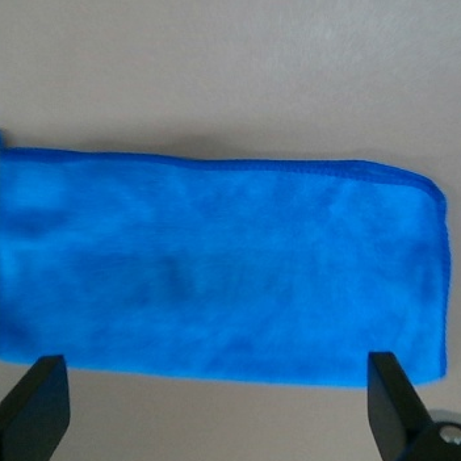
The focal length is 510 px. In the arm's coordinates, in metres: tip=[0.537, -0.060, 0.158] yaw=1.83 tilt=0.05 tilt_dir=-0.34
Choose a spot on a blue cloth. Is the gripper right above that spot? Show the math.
Blue cloth: pixel (246, 271)
Going straight down, the gripper lands at: (239, 233)
Gap right in the picture ≈ 0.004 m
Gap up in the picture ≈ -0.025 m
Picture right, in the arm's axes = (cos(yaw), sin(yaw)) = (cos(1.83), sin(1.83)) = (-0.256, 0.967)
Picture up, in the arm's axes = (-sin(yaw), cos(yaw)) = (-0.967, -0.256)
Move = gap right × picture right + gap up × picture up = 0.004 × (-0.256, 0.967) + (-0.025) × (-0.967, -0.256) = (0.023, 0.010) m
Goal = tip + move = (0.537, -0.060) + (0.023, 0.010) = (0.560, -0.050) m
Distance to move = √(0.023² + 0.010²) = 0.025 m
Lined up (within 0.02 m)? 0.025 ≥ 0.02, so no
